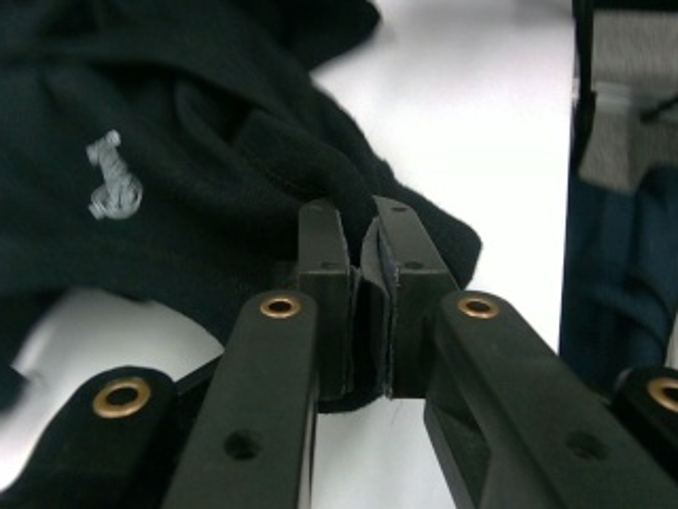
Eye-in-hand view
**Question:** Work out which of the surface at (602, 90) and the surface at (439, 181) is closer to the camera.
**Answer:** the surface at (439, 181)

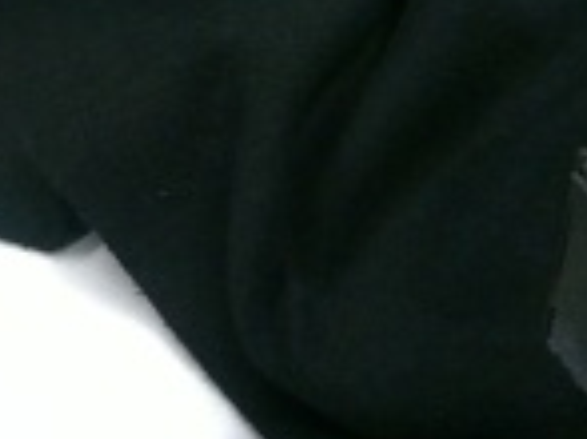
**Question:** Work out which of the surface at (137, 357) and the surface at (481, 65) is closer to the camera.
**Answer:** the surface at (137, 357)

